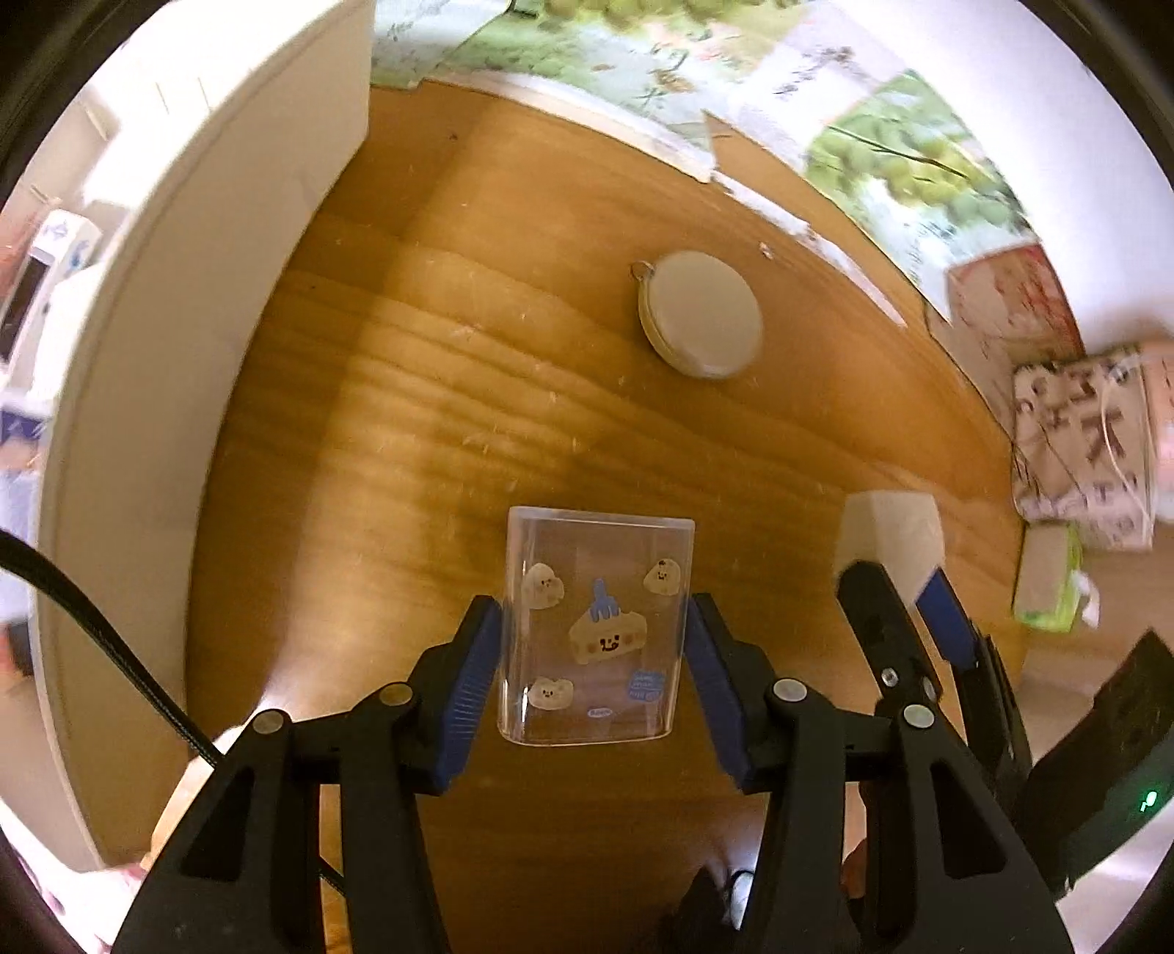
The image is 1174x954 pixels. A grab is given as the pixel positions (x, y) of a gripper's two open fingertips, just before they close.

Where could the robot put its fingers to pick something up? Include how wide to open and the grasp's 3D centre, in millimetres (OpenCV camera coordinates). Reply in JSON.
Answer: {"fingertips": [[638, 247], [744, 395]], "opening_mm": 75, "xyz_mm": [43, -69, 171]}

